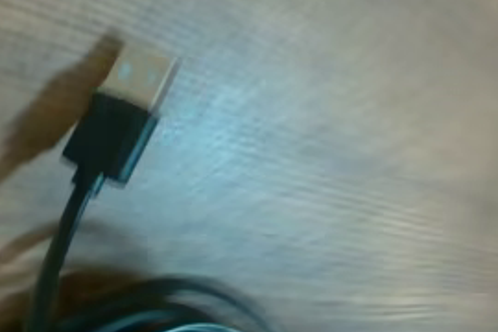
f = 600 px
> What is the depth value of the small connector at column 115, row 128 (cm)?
12.3 cm
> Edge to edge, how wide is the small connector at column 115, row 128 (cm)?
1.4 cm
